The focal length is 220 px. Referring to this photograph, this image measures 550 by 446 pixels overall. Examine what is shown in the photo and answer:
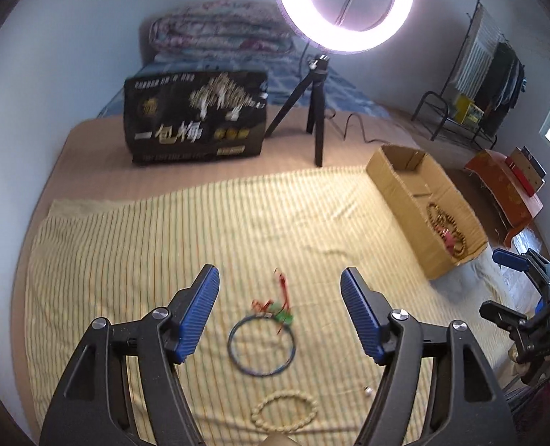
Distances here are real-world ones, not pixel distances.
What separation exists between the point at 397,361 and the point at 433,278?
0.312 metres

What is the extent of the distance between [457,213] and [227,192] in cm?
45.5

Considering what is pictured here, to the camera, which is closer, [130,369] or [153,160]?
[130,369]

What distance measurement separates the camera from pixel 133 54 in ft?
1.944

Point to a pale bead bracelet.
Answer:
[284,413]

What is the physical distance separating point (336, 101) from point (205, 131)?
0.552 meters

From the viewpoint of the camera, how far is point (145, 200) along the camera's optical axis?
0.285 metres

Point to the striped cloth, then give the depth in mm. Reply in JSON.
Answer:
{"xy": [132, 245], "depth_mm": 245}

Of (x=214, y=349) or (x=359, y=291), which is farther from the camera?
(x=214, y=349)

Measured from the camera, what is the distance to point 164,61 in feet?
2.458

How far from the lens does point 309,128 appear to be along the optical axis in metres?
0.468

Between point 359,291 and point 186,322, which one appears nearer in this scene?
point 186,322

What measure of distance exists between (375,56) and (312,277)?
196.6cm

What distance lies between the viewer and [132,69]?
0.631 metres

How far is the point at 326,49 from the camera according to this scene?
0.265 metres

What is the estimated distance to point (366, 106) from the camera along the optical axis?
70.9cm

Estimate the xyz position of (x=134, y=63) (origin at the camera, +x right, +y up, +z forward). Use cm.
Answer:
(-61.2, 67.6, 62.8)

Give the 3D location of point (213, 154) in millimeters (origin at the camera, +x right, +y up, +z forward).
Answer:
(-103, 115, 353)

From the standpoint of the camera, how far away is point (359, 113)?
0.610 metres
